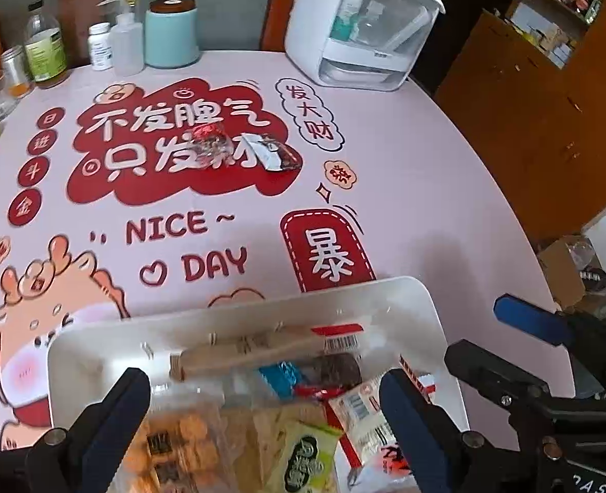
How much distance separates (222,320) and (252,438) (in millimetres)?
95

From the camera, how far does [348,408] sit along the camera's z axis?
233 millimetres

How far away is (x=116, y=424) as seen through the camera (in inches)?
2.81

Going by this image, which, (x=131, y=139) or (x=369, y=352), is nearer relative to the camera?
(x=369, y=352)

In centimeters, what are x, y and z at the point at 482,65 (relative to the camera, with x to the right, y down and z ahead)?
(122.1, -122.5, 159.1)

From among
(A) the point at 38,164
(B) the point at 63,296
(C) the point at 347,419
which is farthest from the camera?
(A) the point at 38,164

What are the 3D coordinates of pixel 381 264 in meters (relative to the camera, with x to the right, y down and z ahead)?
(0.098, 0.020, 0.384)

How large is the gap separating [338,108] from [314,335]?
17.85 inches

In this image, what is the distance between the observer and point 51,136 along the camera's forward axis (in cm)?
35.7

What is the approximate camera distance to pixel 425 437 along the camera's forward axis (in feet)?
0.24

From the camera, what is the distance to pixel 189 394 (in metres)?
0.20

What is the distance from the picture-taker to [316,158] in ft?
1.49

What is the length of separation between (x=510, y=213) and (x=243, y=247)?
0.56 metres

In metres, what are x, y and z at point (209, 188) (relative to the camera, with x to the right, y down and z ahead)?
(-0.112, -0.073, 0.372)

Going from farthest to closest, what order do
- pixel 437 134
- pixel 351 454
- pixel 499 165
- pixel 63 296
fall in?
pixel 499 165 → pixel 437 134 → pixel 63 296 → pixel 351 454

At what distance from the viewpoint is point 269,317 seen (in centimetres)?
24.7

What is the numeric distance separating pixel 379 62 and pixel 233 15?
1.099 ft

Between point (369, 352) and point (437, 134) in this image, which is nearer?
point (369, 352)

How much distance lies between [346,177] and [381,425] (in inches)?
13.15

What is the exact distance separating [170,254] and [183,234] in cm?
2.8

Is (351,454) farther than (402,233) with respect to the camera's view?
No

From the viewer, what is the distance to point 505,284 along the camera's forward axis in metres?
0.45

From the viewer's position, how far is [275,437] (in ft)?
0.67
